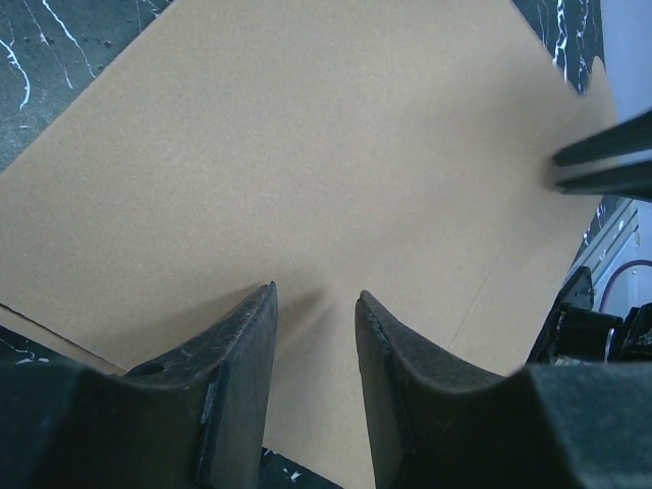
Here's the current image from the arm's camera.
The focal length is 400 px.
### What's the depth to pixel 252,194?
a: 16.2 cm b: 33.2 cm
a

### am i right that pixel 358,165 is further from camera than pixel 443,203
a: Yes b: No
b

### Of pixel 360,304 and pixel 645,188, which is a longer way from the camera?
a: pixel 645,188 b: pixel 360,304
a

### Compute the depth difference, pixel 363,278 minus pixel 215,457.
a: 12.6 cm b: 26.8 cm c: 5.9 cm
a

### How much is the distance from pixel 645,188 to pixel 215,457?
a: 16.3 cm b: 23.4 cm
b

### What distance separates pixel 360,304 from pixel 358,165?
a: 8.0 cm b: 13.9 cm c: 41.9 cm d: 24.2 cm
a

